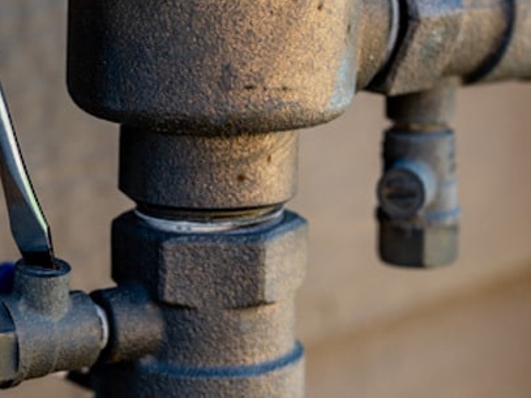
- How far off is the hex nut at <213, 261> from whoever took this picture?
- roughly 481 mm
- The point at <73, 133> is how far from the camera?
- roughly 681 mm
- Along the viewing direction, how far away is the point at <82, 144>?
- roughly 684 mm
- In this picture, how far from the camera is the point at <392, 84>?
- roughly 528 mm
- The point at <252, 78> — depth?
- roughly 462 mm
